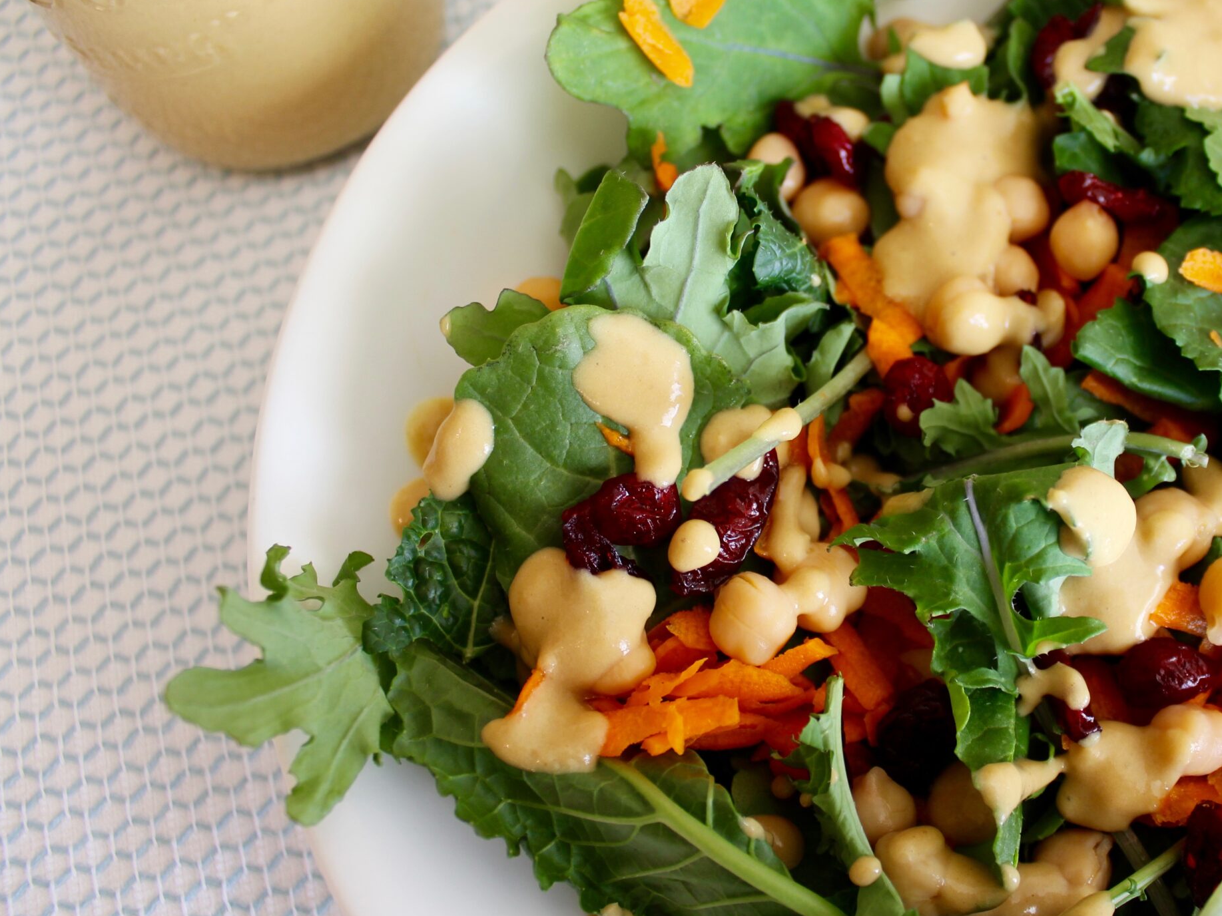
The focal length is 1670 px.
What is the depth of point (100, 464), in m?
0.279
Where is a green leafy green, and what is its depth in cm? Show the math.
Position in the image: (298, 680)
Edges: (280, 546), (314, 823)
Apparent size = sqrt((314 - 280)^2 + (823 - 546)^2) = 279 px
Physical size ≈ 3.4 cm
Distance = focal length * physical size / apparent size = 1670 * 3.4 / 279 = 20.4 cm
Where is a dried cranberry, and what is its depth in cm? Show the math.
Position in the image: (732, 524)
Edges: (686, 594), (773, 451)
Apparent size = sqrt((773 - 686)^2 + (594 - 451)^2) = 167 px
Physical size ≈ 2.2 cm
Distance = focal length * physical size / apparent size = 1670 * 2.2 / 167 = 22.0 cm
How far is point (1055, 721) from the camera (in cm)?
22.3
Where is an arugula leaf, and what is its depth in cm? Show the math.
Position in the image: (722, 52)
Edges: (548, 52), (862, 25)
Apparent size = sqrt((862 - 548)^2 + (52 - 25)^2) = 315 px
Physical size ≈ 4.9 cm
Distance = focal length * physical size / apparent size = 1670 * 4.9 / 315 = 26.0 cm
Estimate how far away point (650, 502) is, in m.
0.218
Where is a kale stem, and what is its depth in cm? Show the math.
Position in the image: (764, 445)
Edges: (686, 497), (870, 361)
Apparent size = sqrt((870 - 686)^2 + (497 - 361)^2) = 229 px
Physical size ≈ 3.2 cm
Distance = focal length * physical size / apparent size = 1670 * 3.2 / 229 = 23.3 cm
